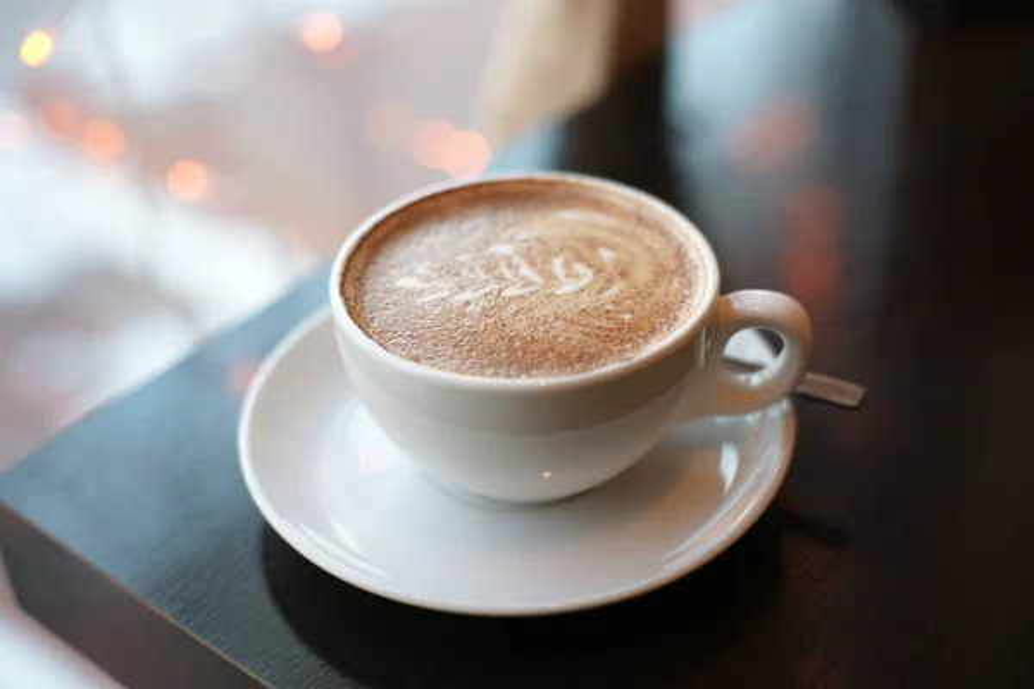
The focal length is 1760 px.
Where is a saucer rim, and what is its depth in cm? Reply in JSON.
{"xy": [485, 610], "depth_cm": 46.1}
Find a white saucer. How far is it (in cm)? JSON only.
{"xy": [492, 540], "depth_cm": 49.2}
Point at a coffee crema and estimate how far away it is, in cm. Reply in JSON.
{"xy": [521, 281], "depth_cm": 51.1}
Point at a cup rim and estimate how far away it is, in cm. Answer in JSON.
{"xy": [550, 379], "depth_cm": 46.2}
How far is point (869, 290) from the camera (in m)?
0.611
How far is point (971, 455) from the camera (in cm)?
53.3
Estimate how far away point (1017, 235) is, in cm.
64.5
